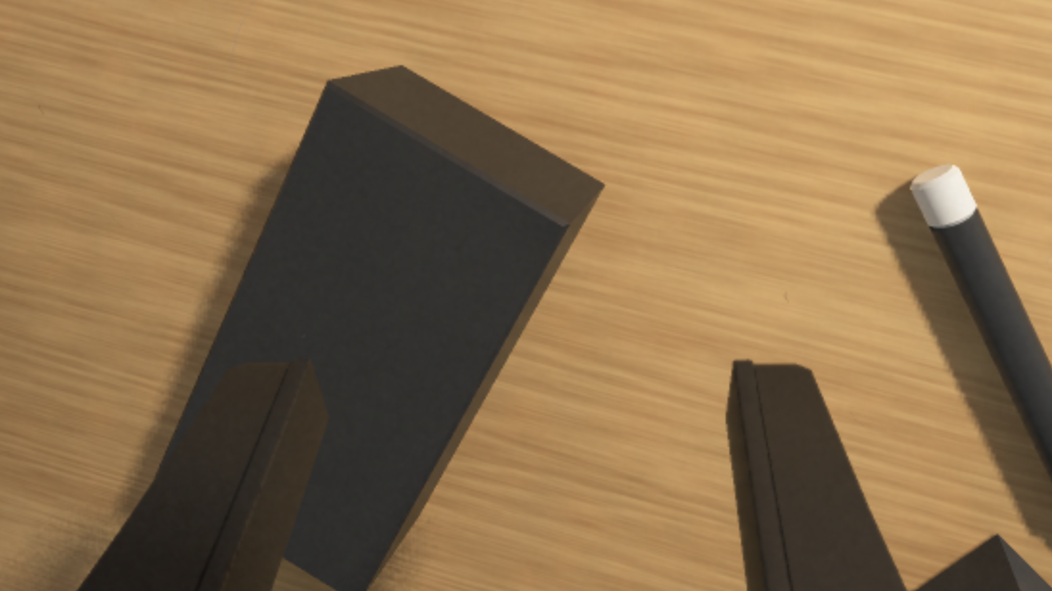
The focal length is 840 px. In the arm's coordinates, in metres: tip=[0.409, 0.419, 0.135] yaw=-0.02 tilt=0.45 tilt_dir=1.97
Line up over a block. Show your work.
Block: pixel (394, 298)
Going straight down, the gripper lands at: (644, 202)
Offset right in the picture ≈ -0.043 m
Offset up in the picture ≈ -0.013 m
Picture right, in the arm's axes = (cos(yaw), sin(yaw)) = (cos(-0.02), sin(-0.02)) = (1.000, -0.020)
Picture up, in the arm's axes = (-sin(yaw), cos(yaw)) = (0.020, 1.000)
Move = offset right · picture right + offset up · picture up = -0.043 · (1.000, -0.020) + (-0.013) · (0.020, 1.000) = (-0.043, -0.012) m
Target = tip + move = (0.409, 0.419) + (-0.043, -0.012) = (0.366, 0.407) m
Distance to move = √((-0.043)² + (-0.012)²) = 0.045 m
Lined up before moving (within 0.02 m)? 0.045 ≥ 0.02, so no
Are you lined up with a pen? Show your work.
Pen: pixel (1022, 361)
Going straight down, the gripper lands at: (644, 202)
Offset right in the picture ≈ 0.079 m
Offset up in the picture ≈ -0.025 m
Picture right, in the arm's axes = (cos(yaw), sin(yaw)) = (cos(-0.02), sin(-0.02)) = (1.000, -0.020)
Picture up, in the arm's axes = (-sin(yaw), cos(yaw)) = (0.020, 1.000)
Move = offset right · picture right + offset up · picture up = 0.079 · (1.000, -0.020) + (-0.025) · (0.020, 1.000) = (0.079, -0.027) m
Target = tip + move = (0.409, 0.419) + (0.079, -0.027) = (0.488, 0.392) m
Distance to move = √(0.079² + (-0.027)²) = 0.083 m
Lined up (within 0.02 m)? 0.083 ≥ 0.02, so no
